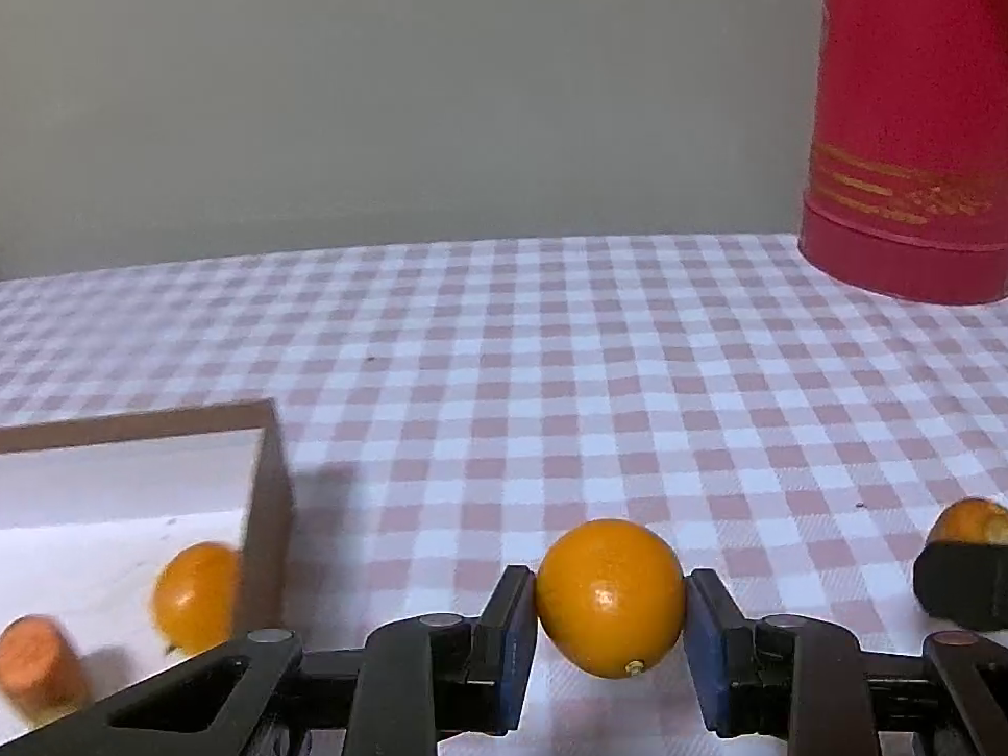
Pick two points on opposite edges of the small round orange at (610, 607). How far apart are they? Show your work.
Real size ≈ 3.1 cm
Edges: (610, 519), (610, 678)
Size in pixels = 678 − 519 = 159 px
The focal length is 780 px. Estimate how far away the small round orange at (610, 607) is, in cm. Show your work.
Depth = focal length × real size ÷ size in pixels = 780 × 3.1 ÷ 159 = 15.2 cm
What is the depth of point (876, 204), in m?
0.429
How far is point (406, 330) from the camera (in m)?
0.401
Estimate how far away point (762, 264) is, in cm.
48.2
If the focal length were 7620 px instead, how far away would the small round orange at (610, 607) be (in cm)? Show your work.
Depth = focal length × real size ÷ size in pixels = 7620 × 3.1 ÷ 159 = 148.6 cm
